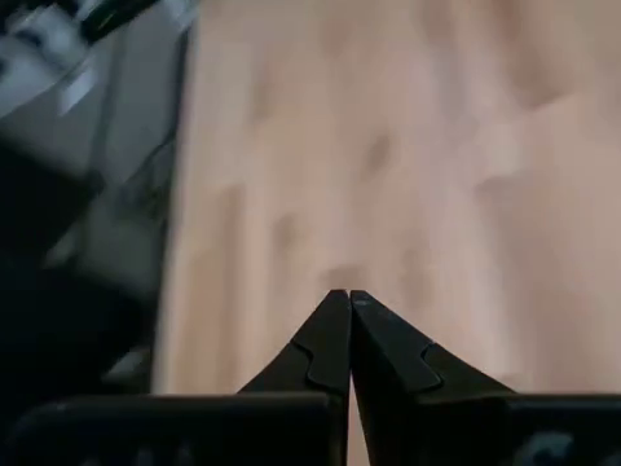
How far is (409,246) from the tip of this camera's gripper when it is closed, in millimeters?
246

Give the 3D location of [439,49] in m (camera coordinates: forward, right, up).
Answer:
(0.402, 0.123, 0.175)

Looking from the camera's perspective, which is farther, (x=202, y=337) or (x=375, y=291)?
(x=202, y=337)

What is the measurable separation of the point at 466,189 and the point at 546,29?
15.8 cm

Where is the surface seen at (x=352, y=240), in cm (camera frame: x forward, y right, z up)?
(37.1, 3.7, -0.6)

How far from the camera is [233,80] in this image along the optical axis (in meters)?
0.545

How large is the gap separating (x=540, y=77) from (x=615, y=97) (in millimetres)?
57

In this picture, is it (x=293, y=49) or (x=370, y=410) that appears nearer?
(x=370, y=410)

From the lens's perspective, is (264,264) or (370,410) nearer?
(370,410)

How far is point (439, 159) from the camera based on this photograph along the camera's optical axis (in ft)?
1.175

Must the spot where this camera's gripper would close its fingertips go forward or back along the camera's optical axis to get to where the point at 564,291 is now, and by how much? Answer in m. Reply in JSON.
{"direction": "forward", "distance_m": 0.174}

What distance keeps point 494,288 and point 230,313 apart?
0.235m

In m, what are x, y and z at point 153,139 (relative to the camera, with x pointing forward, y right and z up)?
(0.569, -0.212, 0.126)

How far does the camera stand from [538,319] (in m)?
0.284

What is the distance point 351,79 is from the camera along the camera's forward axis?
0.443m

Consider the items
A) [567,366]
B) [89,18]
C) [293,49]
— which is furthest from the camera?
[89,18]

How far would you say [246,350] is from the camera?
0.382 meters

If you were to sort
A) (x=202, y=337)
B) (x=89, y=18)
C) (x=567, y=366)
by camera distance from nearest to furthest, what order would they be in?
1. (x=567, y=366)
2. (x=202, y=337)
3. (x=89, y=18)

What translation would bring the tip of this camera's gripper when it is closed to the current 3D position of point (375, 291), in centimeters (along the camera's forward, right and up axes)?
(23.7, 4.3, -2.9)

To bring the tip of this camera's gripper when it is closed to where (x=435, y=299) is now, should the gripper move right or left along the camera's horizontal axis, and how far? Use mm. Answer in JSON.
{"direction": "right", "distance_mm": 84}

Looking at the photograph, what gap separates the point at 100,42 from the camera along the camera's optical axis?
809mm

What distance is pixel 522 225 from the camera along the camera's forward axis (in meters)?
0.310

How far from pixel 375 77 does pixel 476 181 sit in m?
0.163

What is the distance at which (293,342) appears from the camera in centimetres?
7.4

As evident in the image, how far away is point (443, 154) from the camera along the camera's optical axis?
1.175 ft

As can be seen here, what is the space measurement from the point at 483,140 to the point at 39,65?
0.781 meters
